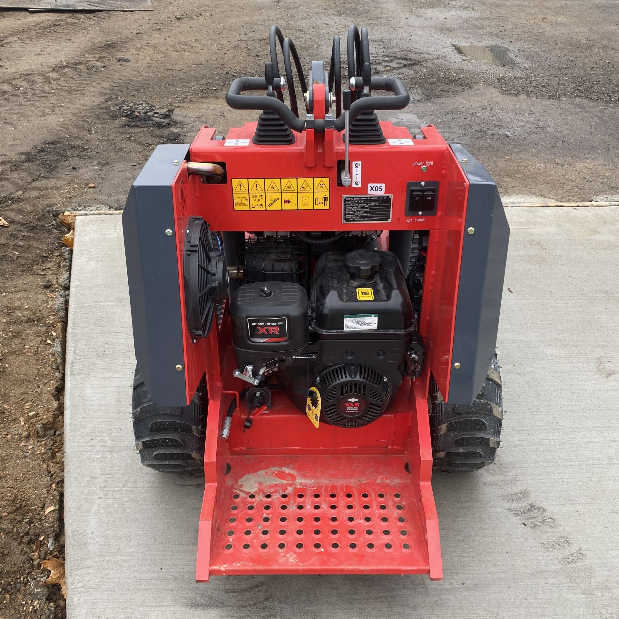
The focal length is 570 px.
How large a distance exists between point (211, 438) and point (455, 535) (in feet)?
3.04

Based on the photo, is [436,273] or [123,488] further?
[123,488]

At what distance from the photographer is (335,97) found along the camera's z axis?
194 cm

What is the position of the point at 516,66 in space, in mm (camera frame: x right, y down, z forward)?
(2775, -3259, 7691)

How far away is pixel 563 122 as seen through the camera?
6.10 meters

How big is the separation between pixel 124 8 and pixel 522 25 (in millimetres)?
6727

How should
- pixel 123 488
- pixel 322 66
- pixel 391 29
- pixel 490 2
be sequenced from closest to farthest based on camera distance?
pixel 322 66 → pixel 123 488 → pixel 391 29 → pixel 490 2

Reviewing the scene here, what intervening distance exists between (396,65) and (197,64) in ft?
8.60

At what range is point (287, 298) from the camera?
175 cm

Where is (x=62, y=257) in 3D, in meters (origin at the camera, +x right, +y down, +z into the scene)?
(-1.63, -0.35, 3.78)

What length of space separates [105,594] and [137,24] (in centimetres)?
925

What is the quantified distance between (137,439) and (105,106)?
5.29 meters

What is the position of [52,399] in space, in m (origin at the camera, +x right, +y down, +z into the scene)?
(-1.21, 0.43, 2.70)

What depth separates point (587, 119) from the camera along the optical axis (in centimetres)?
620

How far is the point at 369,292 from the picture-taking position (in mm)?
1771

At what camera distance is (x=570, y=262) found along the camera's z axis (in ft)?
11.6

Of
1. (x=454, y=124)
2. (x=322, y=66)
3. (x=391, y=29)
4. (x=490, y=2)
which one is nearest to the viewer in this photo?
(x=322, y=66)

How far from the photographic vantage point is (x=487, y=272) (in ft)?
5.13

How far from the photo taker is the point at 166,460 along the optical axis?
2.06 metres

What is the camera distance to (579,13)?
10328mm

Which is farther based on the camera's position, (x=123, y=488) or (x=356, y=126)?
(x=123, y=488)

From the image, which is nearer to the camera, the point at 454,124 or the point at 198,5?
the point at 454,124

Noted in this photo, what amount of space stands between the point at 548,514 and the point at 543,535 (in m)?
0.10
